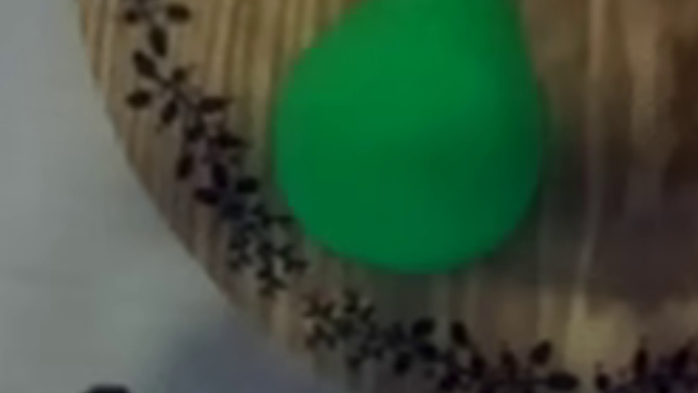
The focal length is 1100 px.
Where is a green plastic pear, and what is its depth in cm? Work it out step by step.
Pixel: (408, 111)
Edges: (275, 133), (538, 82)
Size in pixels = √((538 − 275)² + (133 − 82)²) = 268 px
Real size ≈ 6.7 cm
Distance from the camera = focal length × real size ÷ size in pixels = 1100 × 6.7 ÷ 268 = 27.5 cm
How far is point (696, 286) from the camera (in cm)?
31.7
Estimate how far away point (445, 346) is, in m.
0.322
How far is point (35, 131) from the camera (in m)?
0.329
